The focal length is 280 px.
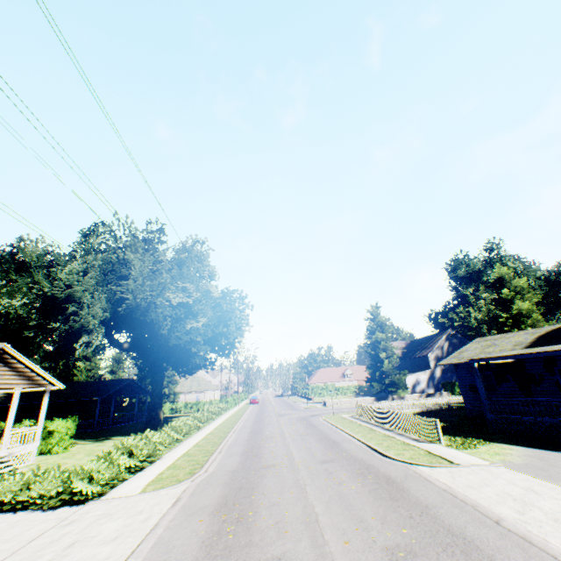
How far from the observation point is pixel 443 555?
5.96 m

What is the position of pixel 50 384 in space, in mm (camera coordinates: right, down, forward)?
(-15919, 7186, 19406)

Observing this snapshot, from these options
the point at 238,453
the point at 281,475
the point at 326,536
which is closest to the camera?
the point at 326,536

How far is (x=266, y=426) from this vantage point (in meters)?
26.6

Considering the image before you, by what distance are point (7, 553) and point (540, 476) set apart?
16.5 meters

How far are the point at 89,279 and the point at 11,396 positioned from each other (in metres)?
16.2

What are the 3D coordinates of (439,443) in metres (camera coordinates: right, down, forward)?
(8.64, 8.83, 15.23)

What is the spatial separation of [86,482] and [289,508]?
7986 mm

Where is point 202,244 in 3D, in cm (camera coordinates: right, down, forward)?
(-1122, -520, 4012)

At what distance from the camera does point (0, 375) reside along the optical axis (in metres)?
15.8

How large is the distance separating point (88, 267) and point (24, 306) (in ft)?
69.1

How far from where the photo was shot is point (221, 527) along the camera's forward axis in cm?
781

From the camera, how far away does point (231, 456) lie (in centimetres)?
1600

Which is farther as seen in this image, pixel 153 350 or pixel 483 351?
pixel 153 350

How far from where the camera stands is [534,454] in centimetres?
1245

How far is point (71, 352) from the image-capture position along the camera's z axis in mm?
46938

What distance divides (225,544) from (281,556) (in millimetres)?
1540

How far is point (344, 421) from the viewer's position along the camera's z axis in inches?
1014

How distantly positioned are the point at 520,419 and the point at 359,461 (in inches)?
406

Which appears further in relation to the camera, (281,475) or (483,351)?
(483,351)

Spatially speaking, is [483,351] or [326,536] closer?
[326,536]

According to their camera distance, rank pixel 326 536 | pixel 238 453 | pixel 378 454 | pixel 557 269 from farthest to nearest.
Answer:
pixel 557 269
pixel 238 453
pixel 378 454
pixel 326 536

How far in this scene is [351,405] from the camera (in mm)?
41000
